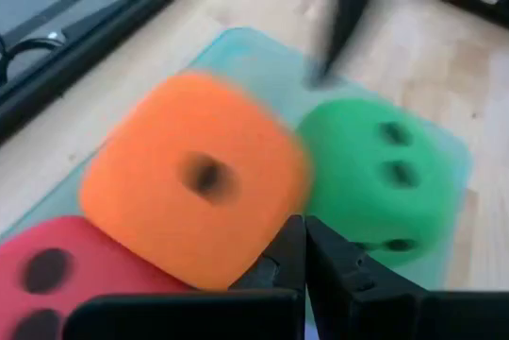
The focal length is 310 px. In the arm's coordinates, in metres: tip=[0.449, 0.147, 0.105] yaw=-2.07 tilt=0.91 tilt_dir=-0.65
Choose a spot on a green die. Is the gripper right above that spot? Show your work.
Green die: pixel (385, 179)
Where the gripper would land: (262, 284)
Gap right in the image ~ 0.044 m
Gap up in the image ~ 0.032 m
Image right, in the arm's axes = (cos(yaw), sin(yaw)) = (cos(-2.07), sin(-2.07)) = (-0.479, -0.878)
Image up, in the arm's axes = (-sin(yaw), cos(yaw)) = (0.878, -0.479)
Move = gap right * image right + gap up * image up = 0.044 * (-0.479, -0.878) + 0.032 * (0.878, -0.479) = (0.007, -0.054) m
Target = tip + move = (0.449, 0.147) + (0.007, -0.054) = (0.456, 0.093) m
Length of the move = sqrt(0.007**2 + (-0.054)**2) = 0.054 m
Lined up (within 0.02 m)? 0.054 >= 0.02, so no
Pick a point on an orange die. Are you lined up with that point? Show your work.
Orange die: pixel (197, 179)
Where the gripper would land: (262, 284)
Gap right in the image ~ -0.041 m
Gap up in the image ~ 0.025 m
Image right, in the arm's axes = (cos(yaw), sin(yaw)) = (cos(-2.07), sin(-2.07)) = (-0.479, -0.878)
Image up, in the arm's axes = (-sin(yaw), cos(yaw)) = (0.878, -0.479)
Move = gap right * image right + gap up * image up = -0.041 * (-0.479, -0.878) + 0.025 * (0.878, -0.479) = (0.042, 0.024) m
Target = tip + move = (0.449, 0.147) + (0.042, 0.024) = (0.491, 0.171) m
Length of the move = sqrt(0.042**2 + 0.024**2) = 0.048 m
Lined up (within 0.02 m)? 0.048 >= 0.02, so no
